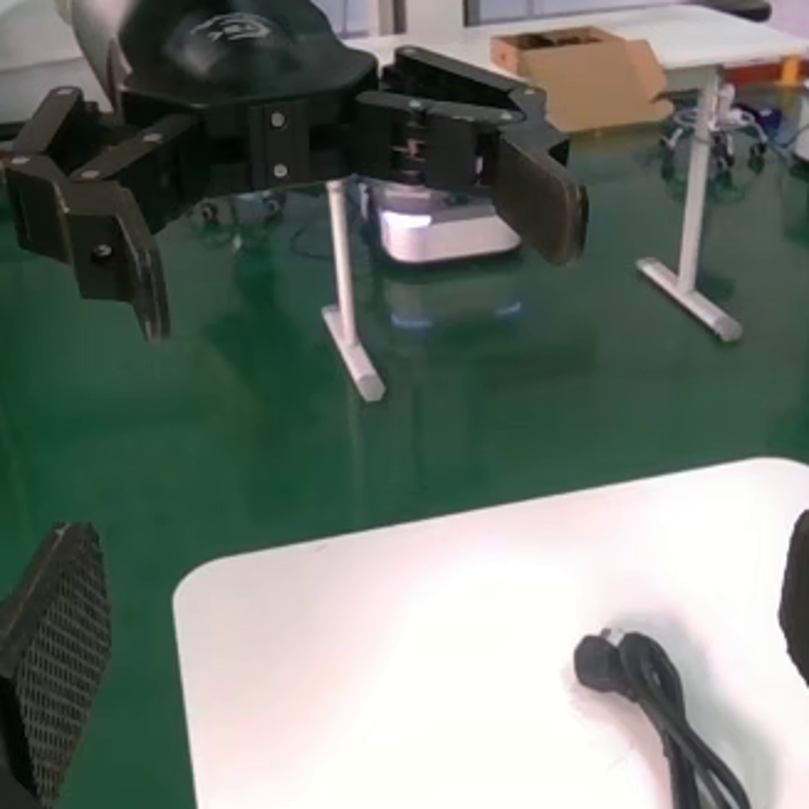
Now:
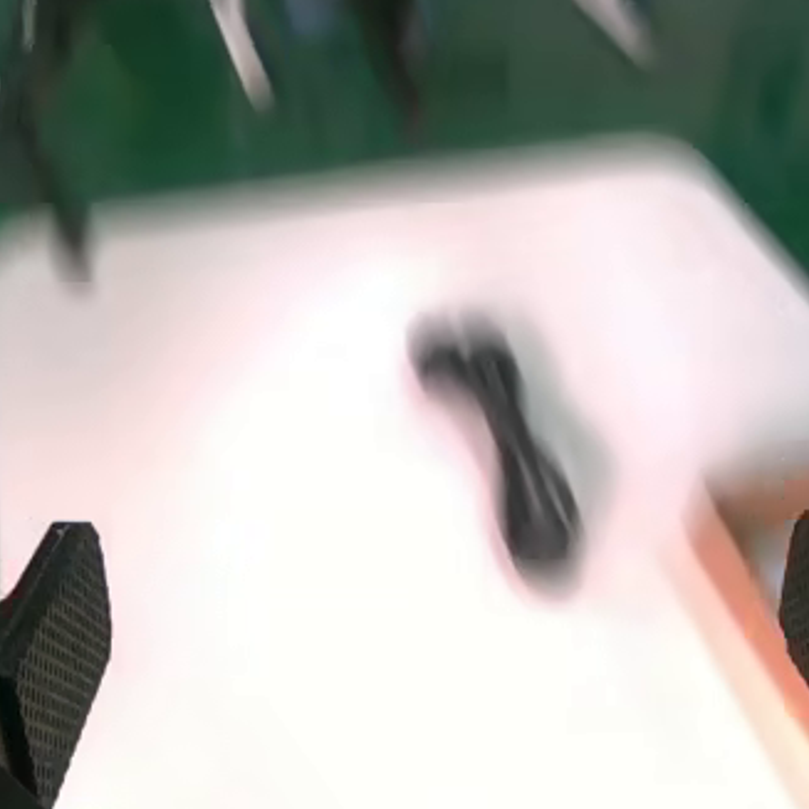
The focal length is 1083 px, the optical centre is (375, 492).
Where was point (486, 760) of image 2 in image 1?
out of view
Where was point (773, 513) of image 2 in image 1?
out of view
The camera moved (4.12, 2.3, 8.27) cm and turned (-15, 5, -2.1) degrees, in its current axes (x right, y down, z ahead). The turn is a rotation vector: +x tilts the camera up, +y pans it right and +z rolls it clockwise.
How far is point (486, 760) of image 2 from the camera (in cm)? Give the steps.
Same point in image 1: out of view, so can't triangulate
Depth ≈ 54.3 cm
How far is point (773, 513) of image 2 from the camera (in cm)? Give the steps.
Same point in image 1: out of view, so can't triangulate
Depth ≈ 64.9 cm
